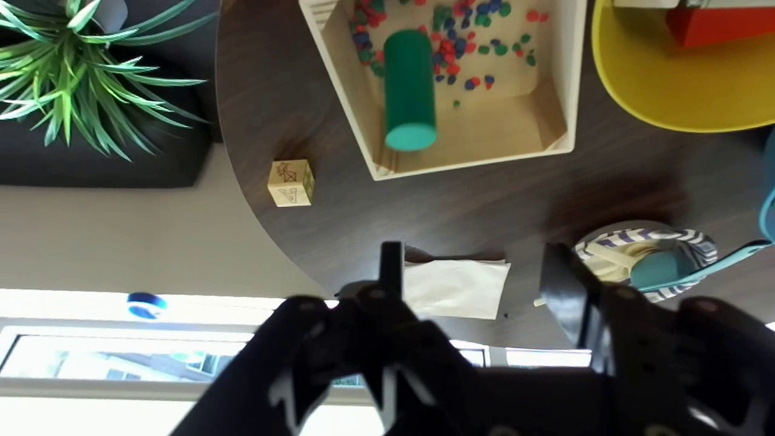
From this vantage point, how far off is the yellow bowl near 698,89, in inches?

Its depth is about 9.9 inches.

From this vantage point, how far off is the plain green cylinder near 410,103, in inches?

Its depth is about 10.1 inches.

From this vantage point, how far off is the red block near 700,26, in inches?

Its depth is about 9.4 inches.

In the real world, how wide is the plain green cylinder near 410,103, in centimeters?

Something like 2.9 centimeters.

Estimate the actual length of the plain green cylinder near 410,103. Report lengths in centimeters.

Best guess, 7.5 centimeters.

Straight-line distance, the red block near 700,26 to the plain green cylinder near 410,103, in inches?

They're about 6.3 inches apart.

